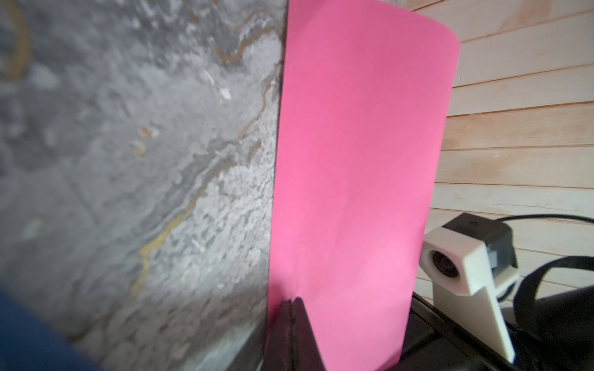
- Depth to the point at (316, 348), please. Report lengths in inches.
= 2.6
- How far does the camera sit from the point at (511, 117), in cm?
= 37.4
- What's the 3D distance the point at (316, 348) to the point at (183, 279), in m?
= 0.046
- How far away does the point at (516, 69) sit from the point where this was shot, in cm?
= 34.4
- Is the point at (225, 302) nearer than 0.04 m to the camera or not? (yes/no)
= no
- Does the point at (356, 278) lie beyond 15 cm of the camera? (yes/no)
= no
